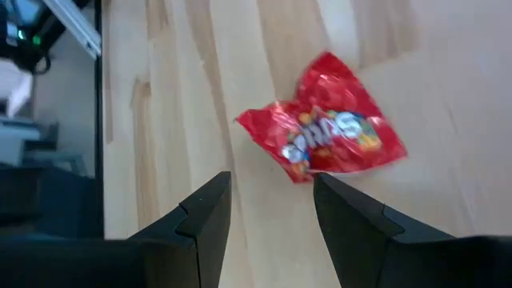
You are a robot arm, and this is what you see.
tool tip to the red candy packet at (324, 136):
4.3 centimetres
